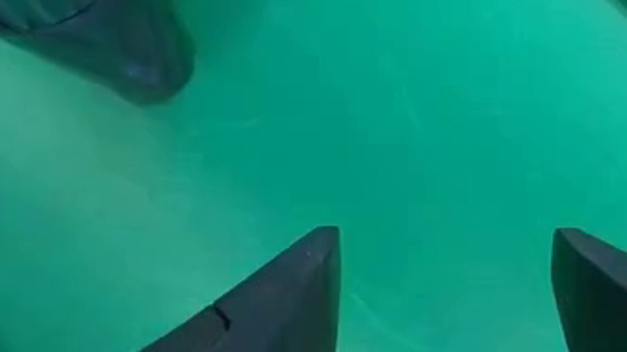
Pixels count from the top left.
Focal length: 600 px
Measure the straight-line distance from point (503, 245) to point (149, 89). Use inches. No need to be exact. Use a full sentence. The direct distance between point (503, 245) and point (149, 89) works out to 10 inches.
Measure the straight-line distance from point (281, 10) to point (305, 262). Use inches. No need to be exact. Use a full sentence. The direct distance between point (281, 10) and point (305, 262) works out to 15 inches.
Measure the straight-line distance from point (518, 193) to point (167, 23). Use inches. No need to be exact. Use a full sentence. The direct distance between point (518, 193) and point (167, 23) works out to 10 inches.
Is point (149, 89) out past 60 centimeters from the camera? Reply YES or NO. NO
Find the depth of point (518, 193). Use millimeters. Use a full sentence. The camera sees point (518, 193) at a depth of 400 millimeters.
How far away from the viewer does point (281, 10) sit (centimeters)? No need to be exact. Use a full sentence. From where the picture was taken, point (281, 10) is about 44 centimeters away.
